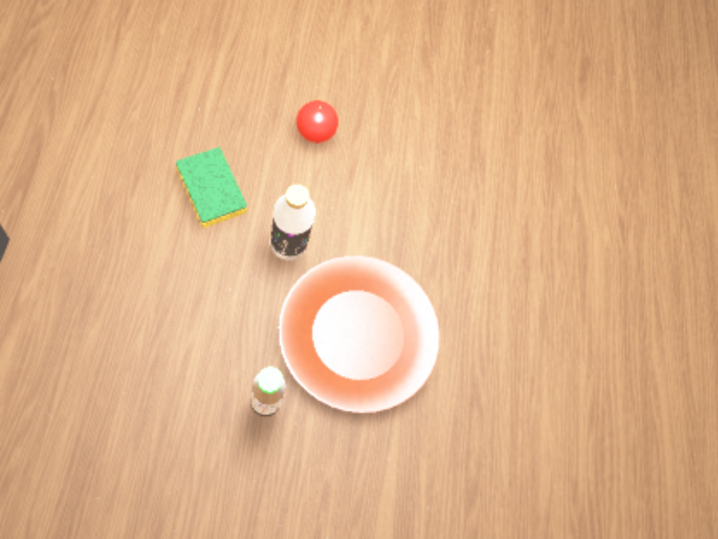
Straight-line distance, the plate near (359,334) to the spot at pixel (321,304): seven centimetres.
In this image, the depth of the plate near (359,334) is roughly one hundred thirteen centimetres.
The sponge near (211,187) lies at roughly one hundred sixteen centimetres from the camera.
